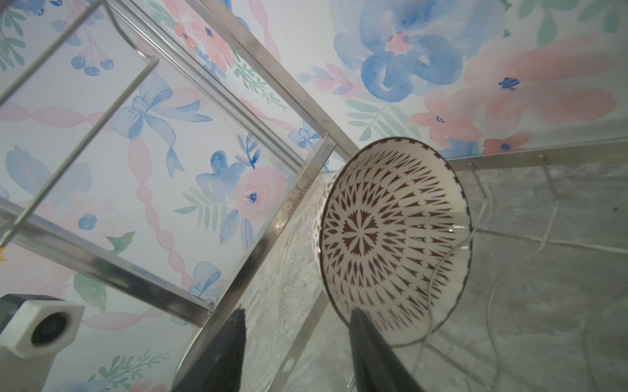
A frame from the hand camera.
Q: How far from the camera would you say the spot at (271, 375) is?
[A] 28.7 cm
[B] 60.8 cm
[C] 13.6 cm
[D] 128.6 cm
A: A
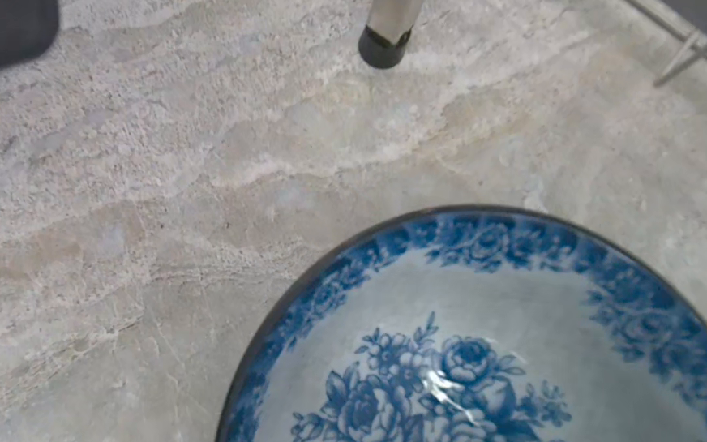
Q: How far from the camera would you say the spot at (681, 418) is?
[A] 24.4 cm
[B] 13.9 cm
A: B
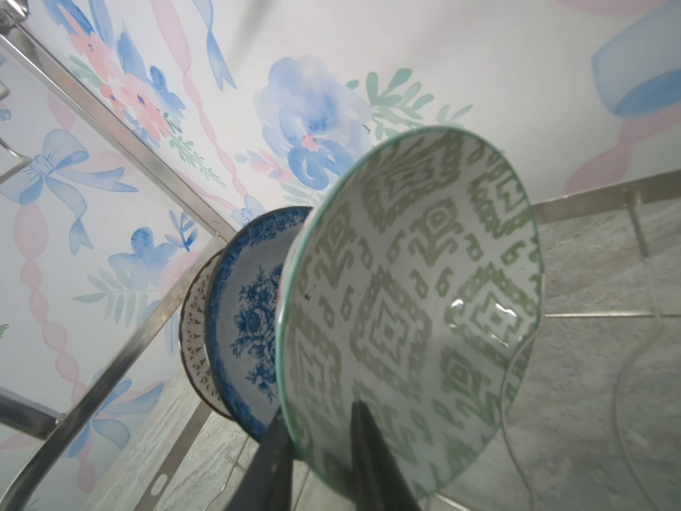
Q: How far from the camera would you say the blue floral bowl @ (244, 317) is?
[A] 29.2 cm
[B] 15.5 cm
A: B
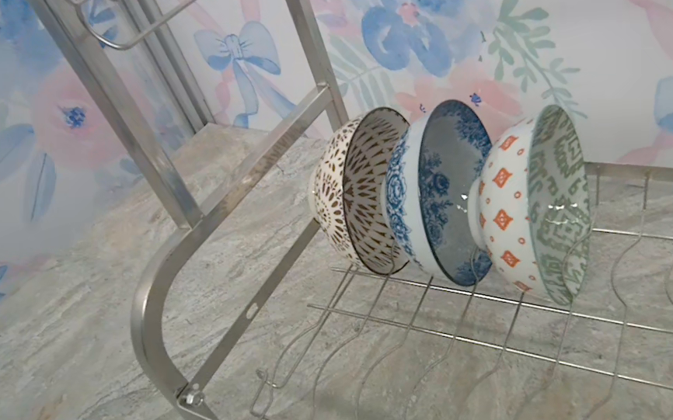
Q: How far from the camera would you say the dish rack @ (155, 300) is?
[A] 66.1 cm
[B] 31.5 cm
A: B
